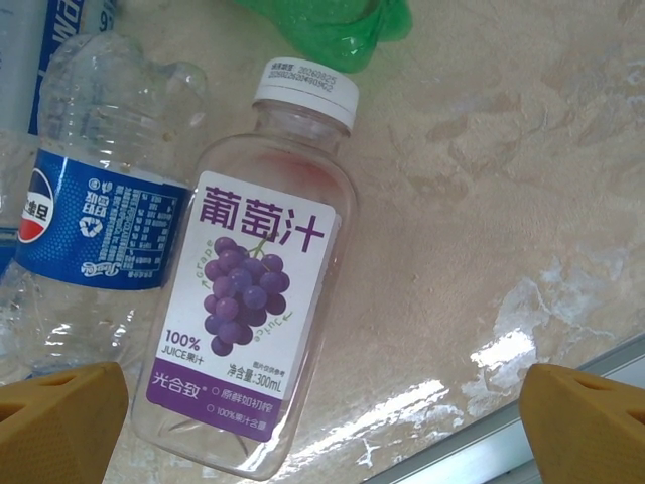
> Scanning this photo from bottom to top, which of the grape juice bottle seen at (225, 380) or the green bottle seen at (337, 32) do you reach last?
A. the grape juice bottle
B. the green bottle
B.
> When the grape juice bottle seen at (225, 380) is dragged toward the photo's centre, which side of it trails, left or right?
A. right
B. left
B.
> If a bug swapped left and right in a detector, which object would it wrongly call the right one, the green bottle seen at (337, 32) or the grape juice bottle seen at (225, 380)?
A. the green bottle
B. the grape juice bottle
B.
